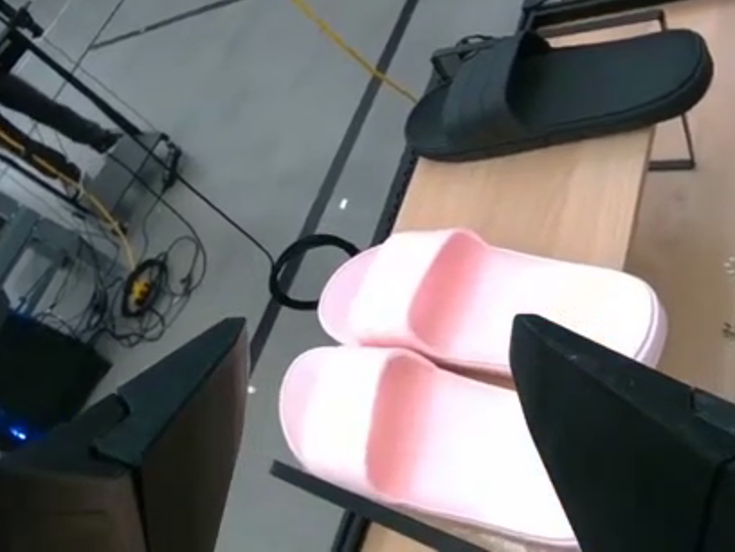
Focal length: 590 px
the pink slide @ (x=427, y=296) camera distance (metres) = 0.405
the black slide @ (x=530, y=94) lateral side relative to the gripper = right
side offset from the jaws to the pink slide @ (x=427, y=296) (metres) = right by 0.062
the black slide @ (x=530, y=94) approach depth from the jaw tips (metres) = 0.408
